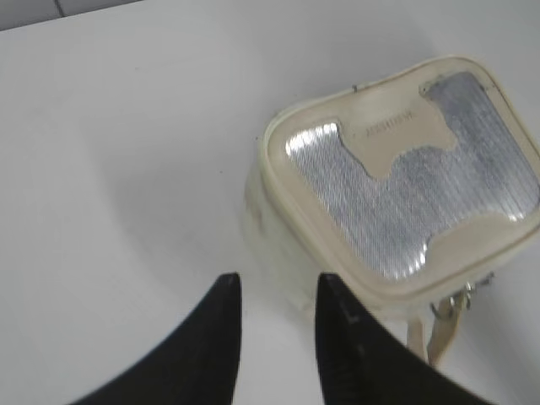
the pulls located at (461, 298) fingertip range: 29.5 centimetres.
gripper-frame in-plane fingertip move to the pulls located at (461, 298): 16.0 centimetres right, then 14.0 centimetres down.
